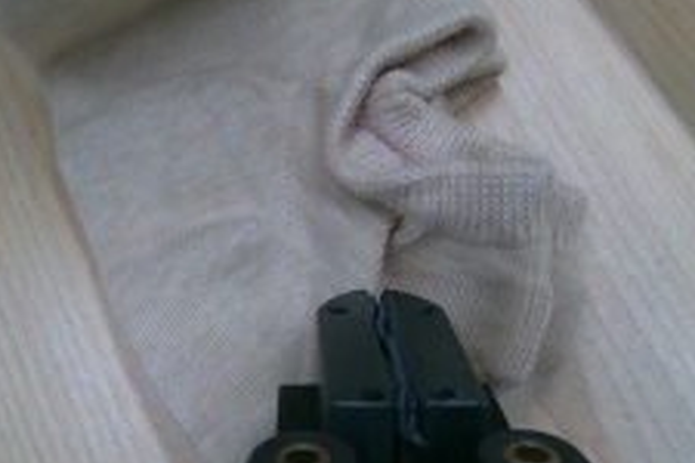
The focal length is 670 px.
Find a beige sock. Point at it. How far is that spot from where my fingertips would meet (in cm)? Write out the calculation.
Where the fingertips would meet: at (370, 338), depth ≈ 11.2 cm
Beige sock: at (279, 174), depth ≈ 11.7 cm
Ahead = object depth - fingertip depth = 11.7 - 11.2 = 0.5 cm
Right of the fingertips ≈ -1.5 cm
Down from the fingertips ≈ -2.8 cm
Straight-line distance = √(ahead² + right² + down²) = √(0.5² + (-1.5)² + (-2.8)²) = 3.2 cm
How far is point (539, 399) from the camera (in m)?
0.11
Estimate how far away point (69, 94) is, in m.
0.14
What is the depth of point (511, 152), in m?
0.10
